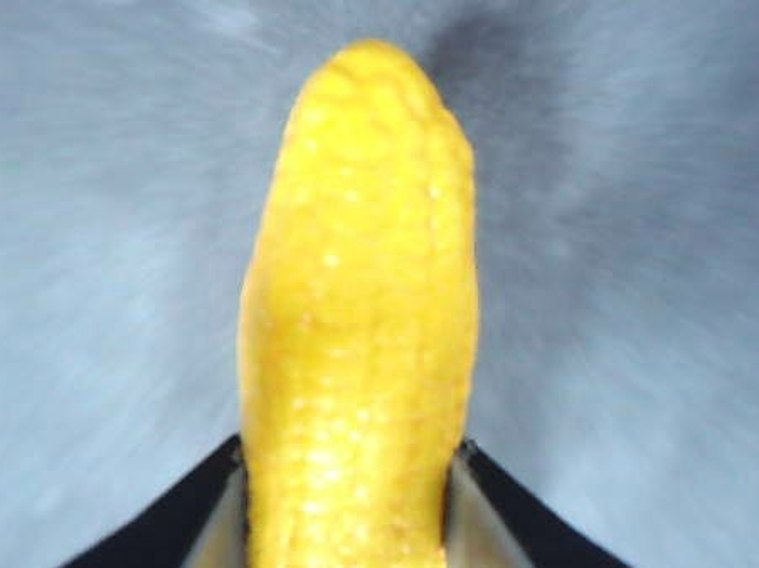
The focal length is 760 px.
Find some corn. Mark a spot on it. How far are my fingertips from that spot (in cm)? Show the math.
Where the fingertips would meet: pixel (362, 488), depth: about 12.3 cm
Corn: pixel (360, 291), depth: about 11.4 cm
Ahead = object depth - fingertip depth = 11.4 - 12.3 = -0.9 cm
Right of the fingertips: about 0.0 cm
Down from the fingertips: about -3.2 cm
Total distance = sqrt(ahead^2 + right^2 + down^2) = sqrt((-0.9)^2 + 0.0^2 + (-3.2)^2) = 3.3 cm
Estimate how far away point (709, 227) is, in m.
0.17
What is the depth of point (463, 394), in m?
0.12
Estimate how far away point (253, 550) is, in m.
0.12
